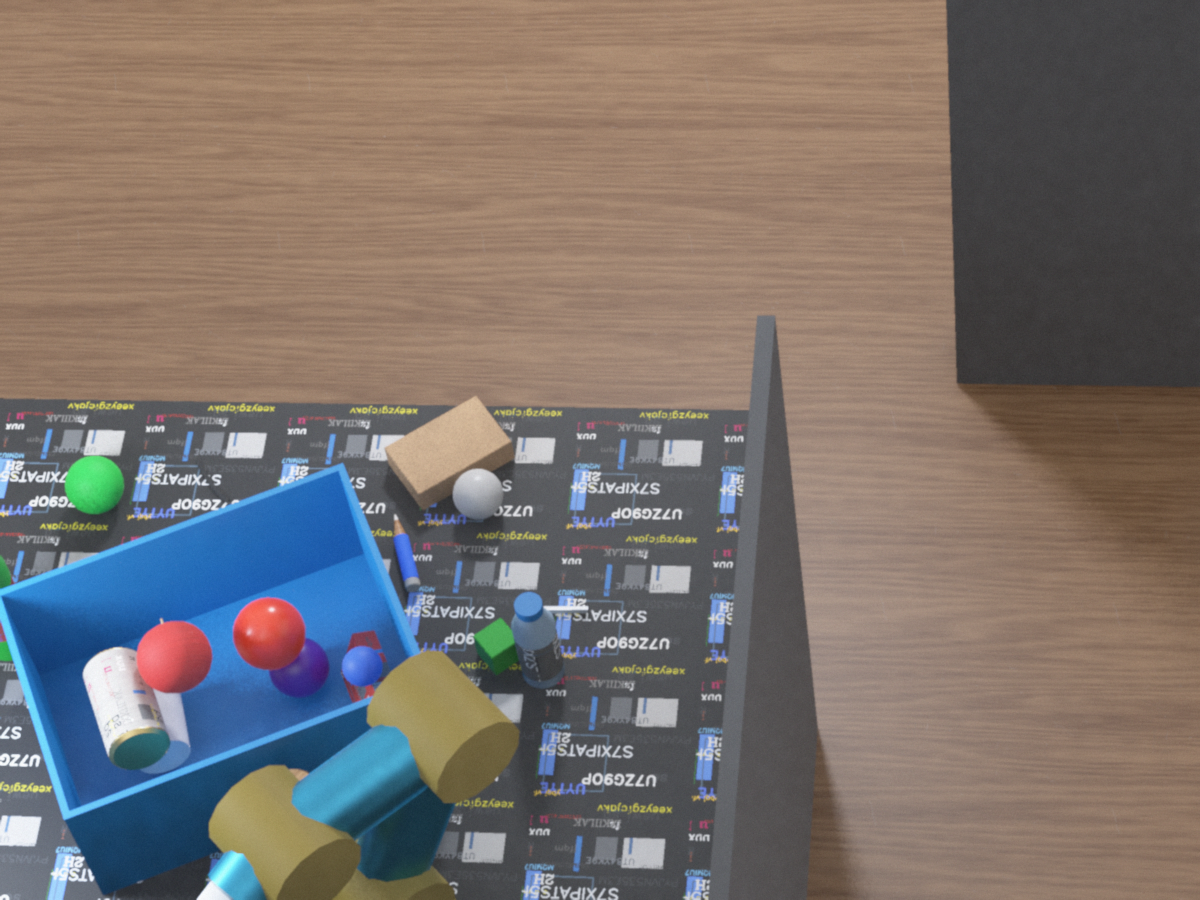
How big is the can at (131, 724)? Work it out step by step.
Actual size ≈ 13.3 cm
Endpoints: (106, 650), (145, 766)
Size in pixels = √((145 − 106)² + (766 − 650)²) = 122 px
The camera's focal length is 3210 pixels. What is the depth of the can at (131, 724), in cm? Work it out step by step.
Distance = focal length × actual size ÷ size in pixels = 3210 × 13.3 ÷ 122 = 349.9 cm
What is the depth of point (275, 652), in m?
3.419
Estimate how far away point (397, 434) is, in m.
3.712
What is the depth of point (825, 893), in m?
4.147
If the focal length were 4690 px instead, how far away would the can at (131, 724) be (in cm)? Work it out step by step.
Distance = focal length × actual size ÷ size in pixels = 4690 × 13.3 ÷ 122 = 511.3 cm
